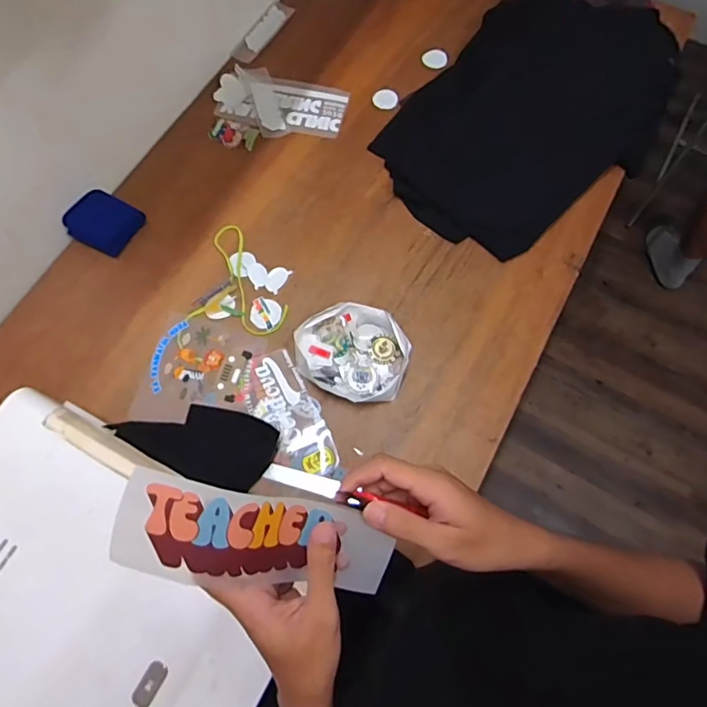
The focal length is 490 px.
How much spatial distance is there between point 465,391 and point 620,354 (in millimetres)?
1224

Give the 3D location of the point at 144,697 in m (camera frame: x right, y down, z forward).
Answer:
(-0.242, 0.399, 0.566)

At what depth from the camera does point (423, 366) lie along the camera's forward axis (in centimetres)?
87.2

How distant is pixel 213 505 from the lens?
1.005ft

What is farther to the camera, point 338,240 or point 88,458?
point 338,240

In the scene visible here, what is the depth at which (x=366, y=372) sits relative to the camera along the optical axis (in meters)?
0.860

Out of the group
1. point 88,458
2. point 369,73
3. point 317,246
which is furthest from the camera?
point 369,73

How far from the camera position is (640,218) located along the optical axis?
1.895 meters

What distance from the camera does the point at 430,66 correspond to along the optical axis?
1.111m

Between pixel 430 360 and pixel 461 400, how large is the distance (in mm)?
90

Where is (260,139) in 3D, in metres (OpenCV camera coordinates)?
(-0.200, -0.460, 1.051)

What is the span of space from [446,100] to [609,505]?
130.6cm

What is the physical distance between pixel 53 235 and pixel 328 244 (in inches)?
21.24

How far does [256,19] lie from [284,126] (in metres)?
0.314

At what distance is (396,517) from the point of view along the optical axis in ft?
1.095

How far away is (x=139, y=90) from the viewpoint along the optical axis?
0.991m

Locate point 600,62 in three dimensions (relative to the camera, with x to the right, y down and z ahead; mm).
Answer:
(534, -631, 1057)

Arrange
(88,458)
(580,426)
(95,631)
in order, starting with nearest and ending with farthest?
1. (95,631)
2. (88,458)
3. (580,426)

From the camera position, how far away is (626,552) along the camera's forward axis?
1532 mm

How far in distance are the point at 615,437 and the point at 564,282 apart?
94.4 centimetres

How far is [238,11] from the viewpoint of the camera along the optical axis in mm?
1106

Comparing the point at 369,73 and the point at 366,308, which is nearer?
the point at 366,308

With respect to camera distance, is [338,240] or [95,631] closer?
[95,631]
